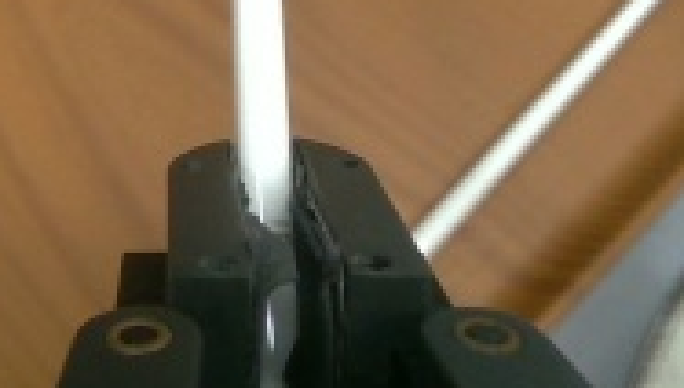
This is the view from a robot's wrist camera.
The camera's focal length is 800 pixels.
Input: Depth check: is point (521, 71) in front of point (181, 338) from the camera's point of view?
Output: No.
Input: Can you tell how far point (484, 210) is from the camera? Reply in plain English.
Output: Depth: 16.7 centimeters.
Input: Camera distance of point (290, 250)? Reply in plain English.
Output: I'd estimate 9.0 centimeters.
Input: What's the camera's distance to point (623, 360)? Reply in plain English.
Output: 16.7 centimeters.
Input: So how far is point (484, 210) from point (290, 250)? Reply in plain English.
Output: About 8.4 centimeters, straight-line.
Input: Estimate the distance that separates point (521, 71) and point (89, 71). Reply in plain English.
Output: Just about 9.1 centimeters.
